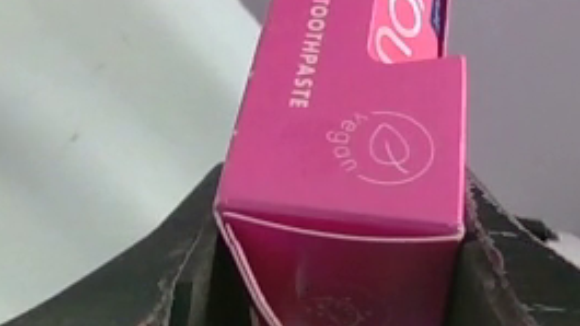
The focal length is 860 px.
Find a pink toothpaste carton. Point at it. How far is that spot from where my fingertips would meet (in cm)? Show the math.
Where the fingertips would meet: at (340, 180), depth ≈ 14.9 cm
Pink toothpaste carton: at (340, 193), depth ≈ 11.1 cm
Ahead = object depth - fingertip depth = 11.1 - 14.9 = -3.8 cm
Right of the fingertips ≈ 0.0 cm
Down from the fingertips ≈ -0.3 cm
Straight-line distance = √(ahead² + right² + down²) = √((-3.8)² + 0.0² + (-0.3)²) = 3.8 cm
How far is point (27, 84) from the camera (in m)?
0.455
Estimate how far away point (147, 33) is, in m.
0.579
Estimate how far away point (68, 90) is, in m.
0.482
